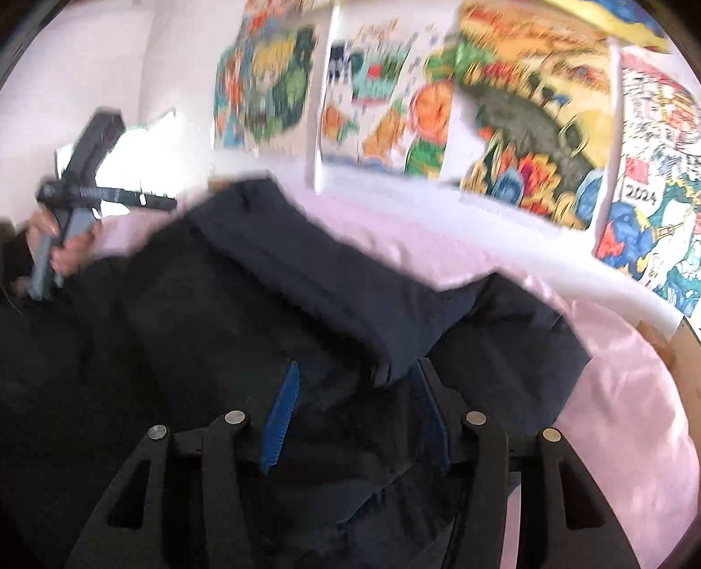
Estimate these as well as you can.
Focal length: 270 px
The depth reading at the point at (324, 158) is 530 millimeters.
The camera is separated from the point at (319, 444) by 131 millimeters.
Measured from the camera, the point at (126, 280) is 253 millimeters away.
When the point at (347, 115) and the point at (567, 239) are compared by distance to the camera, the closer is the point at (567, 239).
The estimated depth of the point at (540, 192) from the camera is 327 millimeters.
